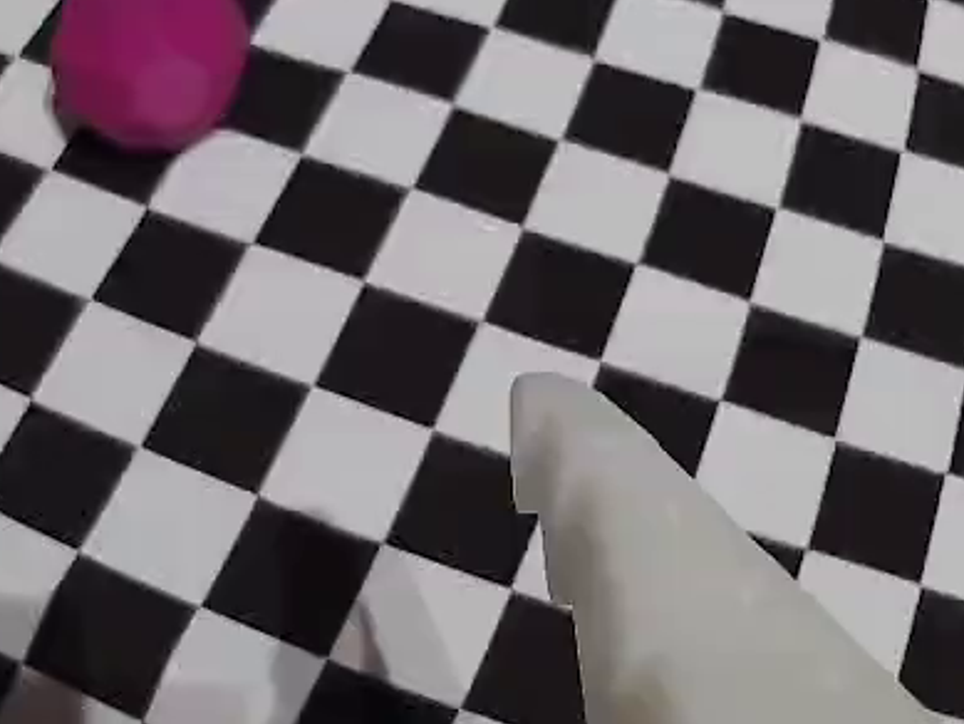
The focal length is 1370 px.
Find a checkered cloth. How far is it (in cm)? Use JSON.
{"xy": [672, 75], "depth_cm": 24.6}
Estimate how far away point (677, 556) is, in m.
0.091
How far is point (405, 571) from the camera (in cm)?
19.1
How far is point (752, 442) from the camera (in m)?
0.201
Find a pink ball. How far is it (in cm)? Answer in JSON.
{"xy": [154, 33], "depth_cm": 21.6}
